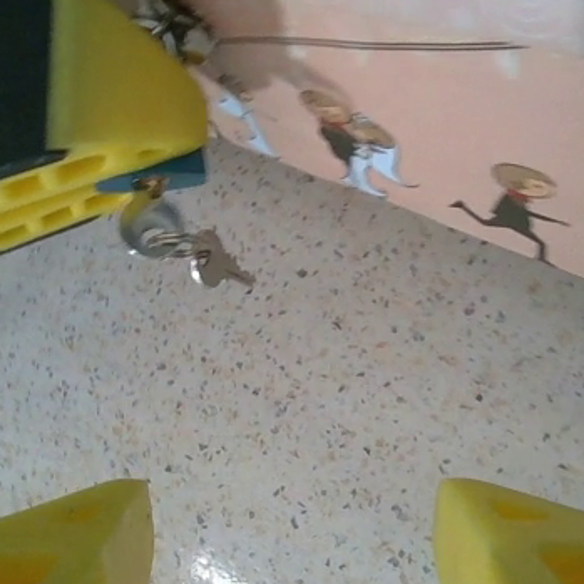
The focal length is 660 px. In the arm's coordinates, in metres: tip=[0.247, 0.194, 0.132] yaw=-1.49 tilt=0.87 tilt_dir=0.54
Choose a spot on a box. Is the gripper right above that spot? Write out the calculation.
Box: at (497, 77)
Going straight down, the gripper lands at: (483, 487)
Error right in the image: about 0.034 m
Error up in the image: about 0.068 m
Image right, in the arm's axes = (cos(yaw), sin(yaw)) = (cos(-1.49), sin(-1.49)) = (0.081, -0.997)
Image up, in the arm's axes = (-sin(yaw), cos(yaw)) = (0.997, 0.081)
Move = error right * image right + error up * image up = 0.034 * (0.081, -0.997) + 0.068 * (0.997, 0.081) = (0.071, -0.028) m
Goal = tip + move = (0.247, 0.194) + (0.071, -0.028) = (0.318, 0.166) m
Length of the move = sqrt(0.071^2 + (-0.028)^2) = 0.076 m
Lined up (within 0.02 m)? 0.076 >= 0.02, so no
